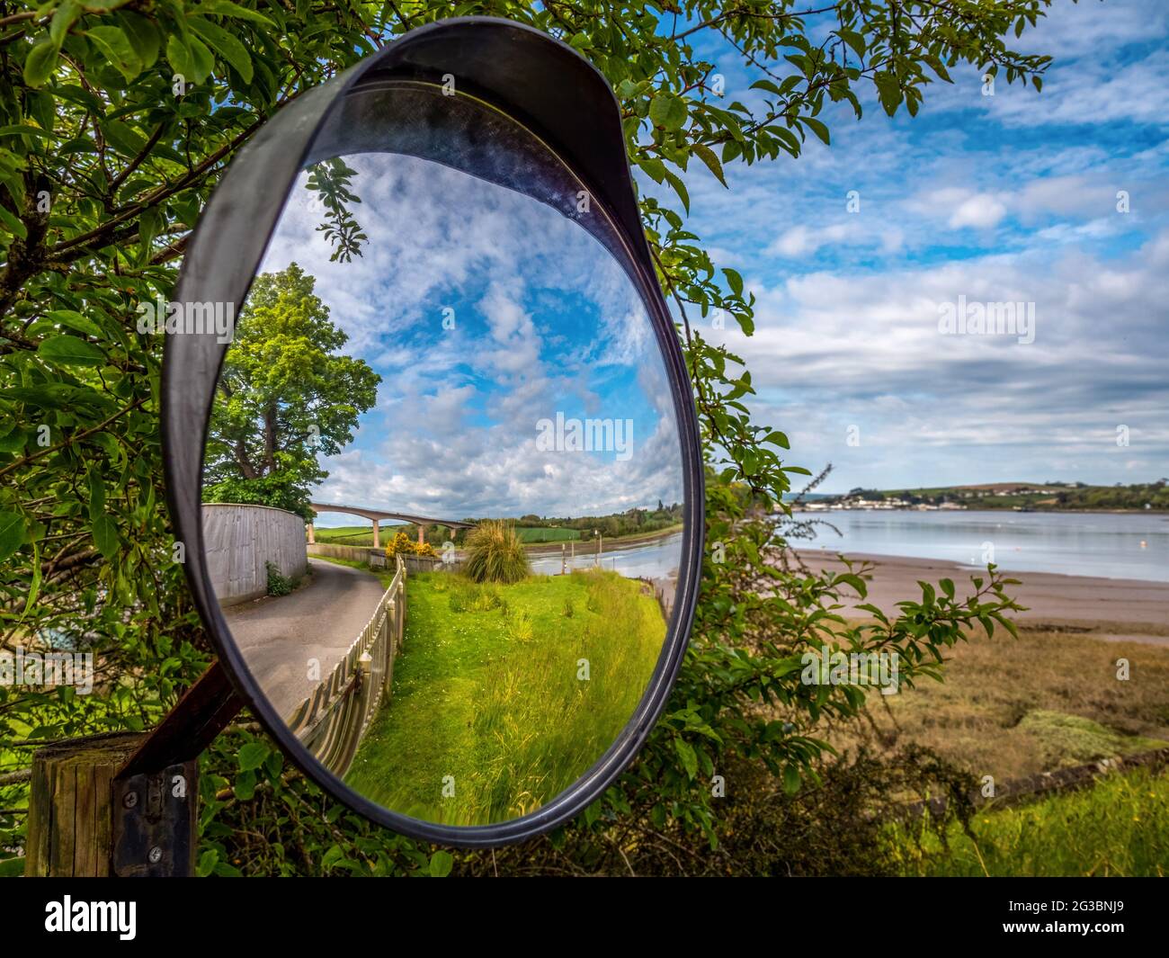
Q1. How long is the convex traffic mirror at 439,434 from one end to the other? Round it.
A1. 66 cm

